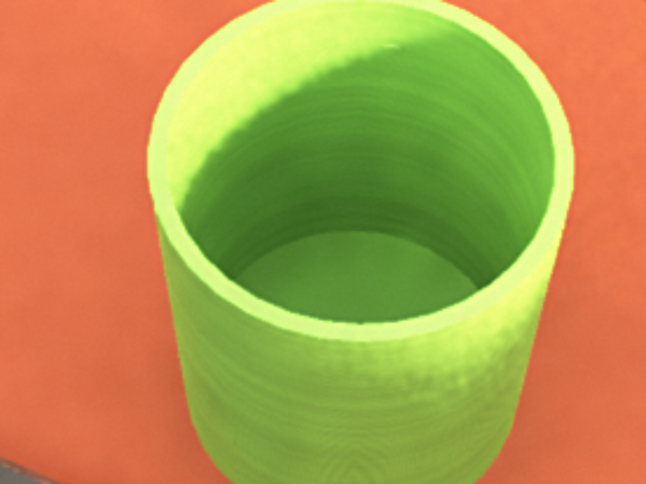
| distance from pixel x=537, y=45 to the mug at x=359, y=223 | 71mm |
| spatial distance pixel x=139, y=143 to pixel x=43, y=26 | 43mm |
| depth reading for pixel x=43, y=26 | 390mm |
